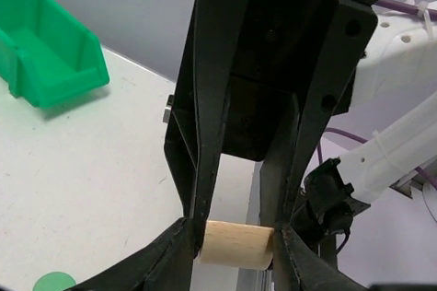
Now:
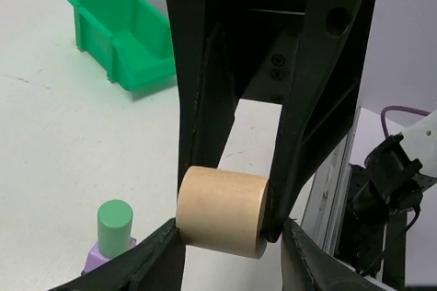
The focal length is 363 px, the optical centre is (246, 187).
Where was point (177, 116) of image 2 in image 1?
[100, 137]
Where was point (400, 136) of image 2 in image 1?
[338, 160]
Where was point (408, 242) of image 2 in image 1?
[339, 256]
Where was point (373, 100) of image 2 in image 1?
hidden
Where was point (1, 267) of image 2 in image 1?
out of view
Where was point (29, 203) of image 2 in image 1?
out of view
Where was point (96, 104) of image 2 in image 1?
out of view
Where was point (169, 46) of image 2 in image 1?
[86, 55]
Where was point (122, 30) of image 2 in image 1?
[23, 31]
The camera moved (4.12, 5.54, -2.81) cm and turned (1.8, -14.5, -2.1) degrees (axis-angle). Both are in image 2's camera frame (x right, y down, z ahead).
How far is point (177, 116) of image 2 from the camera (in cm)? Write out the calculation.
Same point in image 1: (100, 137)
Lens distortion: small
Without the rotation = (100, 137) rotated by (-1.8, 14.5, 2.1) degrees = (201, 148)
Parallax in y = 148 - 116 = 32 px
Pixels from centre = 148 - 187 = -39 px
Depth = (focal length * move down - pixels from centre * move ahead) / parallax = (363 * 5.54 - (-39) * (-2.81)) / 32 = (2011.02 - 109.59) / 32 = 1901.43 / 32 = 59.4 cm
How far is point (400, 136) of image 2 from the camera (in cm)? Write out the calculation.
Same point in image 1: (338, 160)
Lens distortion: small
Without the rotation = (338, 160) rotated by (-1.8, 14.5, 2.1) degrees = (445, 175)
Parallax in x = 445 - 400 = 45 px
Pixels from centre = 445 - 246 = 199 px
Depth = (focal length * move right - pixels from centre * move ahead) / parallax = (363 * 4.12 - 199 * (-2.81)) / 45 = (1495.56 - (-559.19)) / 45 = 2054.75 / 45 = 45.7 cm
